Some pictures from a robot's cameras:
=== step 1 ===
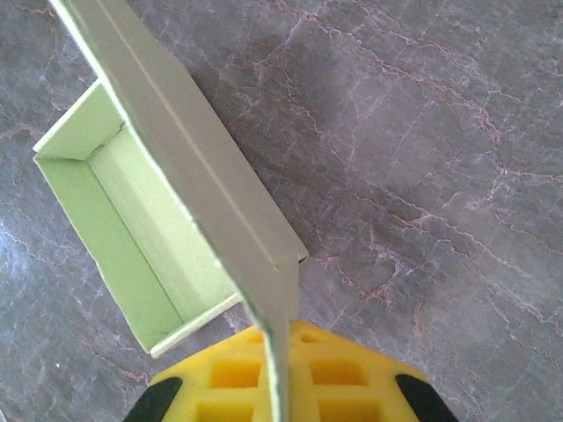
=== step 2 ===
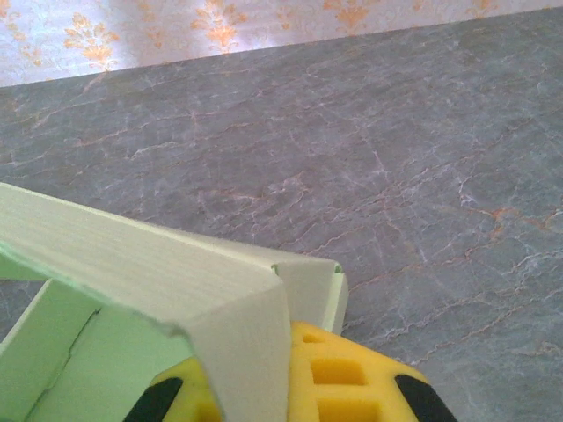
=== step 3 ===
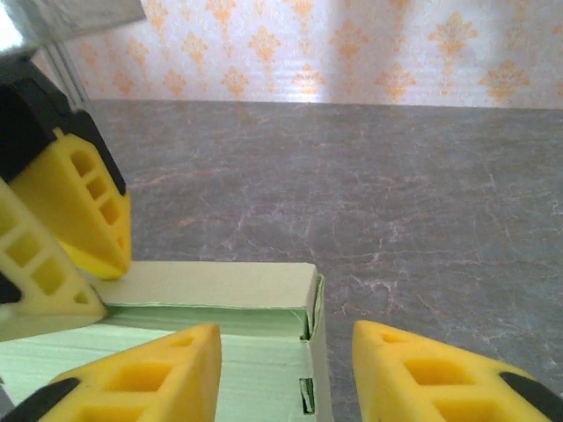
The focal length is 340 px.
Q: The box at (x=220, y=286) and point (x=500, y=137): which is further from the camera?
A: point (x=500, y=137)
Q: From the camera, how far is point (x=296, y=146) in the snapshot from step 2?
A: 0.283 meters
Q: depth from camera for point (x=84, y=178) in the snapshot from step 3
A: 0.134 meters
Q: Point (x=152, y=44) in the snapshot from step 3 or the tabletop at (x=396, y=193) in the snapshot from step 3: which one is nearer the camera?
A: the tabletop at (x=396, y=193) in the snapshot from step 3
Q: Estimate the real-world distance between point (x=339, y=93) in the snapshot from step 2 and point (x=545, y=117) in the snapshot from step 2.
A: 0.168 meters
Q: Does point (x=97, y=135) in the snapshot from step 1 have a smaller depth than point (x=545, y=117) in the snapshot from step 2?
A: yes
